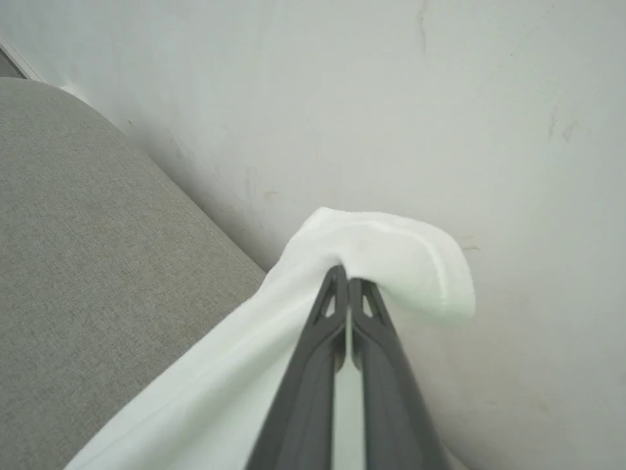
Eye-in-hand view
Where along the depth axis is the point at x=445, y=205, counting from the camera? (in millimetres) 225 mm
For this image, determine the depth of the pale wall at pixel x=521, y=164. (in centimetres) 17.6 cm
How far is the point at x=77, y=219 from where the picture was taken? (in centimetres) 29.8 cm
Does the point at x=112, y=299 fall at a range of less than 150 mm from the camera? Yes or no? no
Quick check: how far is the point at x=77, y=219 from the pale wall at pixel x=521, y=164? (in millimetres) 350 mm
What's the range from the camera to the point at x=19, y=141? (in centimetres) 32.6 cm
